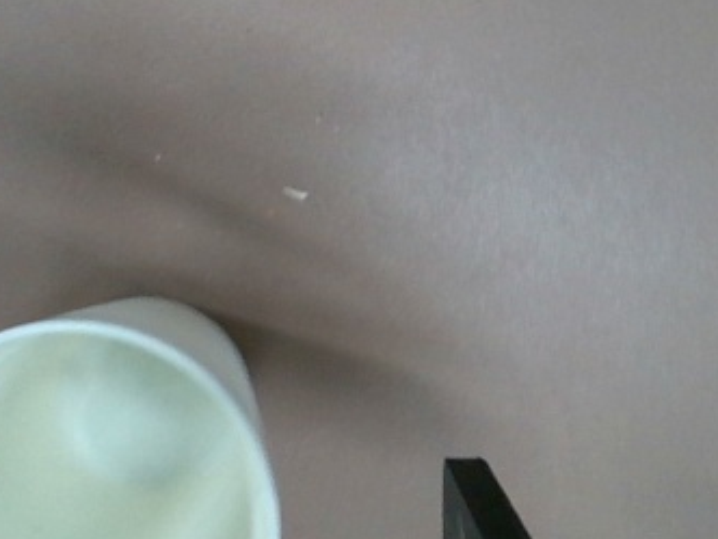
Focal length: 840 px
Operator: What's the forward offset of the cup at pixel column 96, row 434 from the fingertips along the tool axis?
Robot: 6.6 cm from the fingertips.
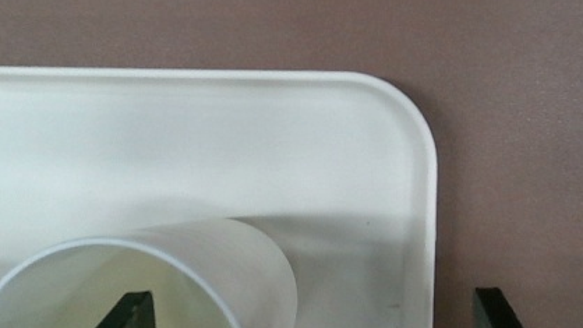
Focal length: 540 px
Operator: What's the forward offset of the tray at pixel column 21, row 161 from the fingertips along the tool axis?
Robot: 6.1 cm from the fingertips.
